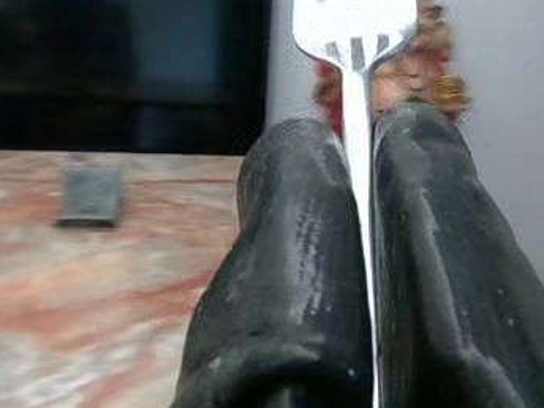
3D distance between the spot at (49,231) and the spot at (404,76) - 79.1 cm
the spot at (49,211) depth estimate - 66.8 cm
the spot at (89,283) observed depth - 51.6 cm
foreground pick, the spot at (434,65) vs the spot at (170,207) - the spot at (170,207)
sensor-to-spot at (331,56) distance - 11.5 cm
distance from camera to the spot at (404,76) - 120.0 cm
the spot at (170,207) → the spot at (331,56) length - 60.5 cm
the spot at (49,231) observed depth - 61.6 cm
